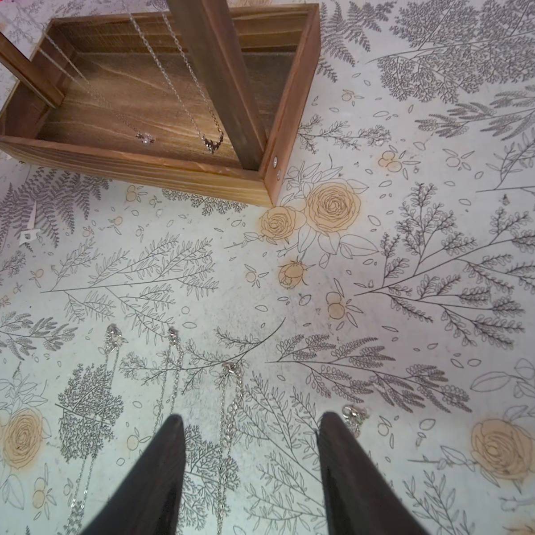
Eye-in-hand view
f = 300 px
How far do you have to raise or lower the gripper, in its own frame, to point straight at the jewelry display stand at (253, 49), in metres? Move 0.129 metres up.
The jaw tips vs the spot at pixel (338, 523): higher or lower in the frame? The jaw tips are higher in the frame.
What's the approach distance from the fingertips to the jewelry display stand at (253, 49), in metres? Still 0.253 metres.
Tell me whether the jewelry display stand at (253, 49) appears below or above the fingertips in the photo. In the photo, the jewelry display stand at (253, 49) is above the fingertips.
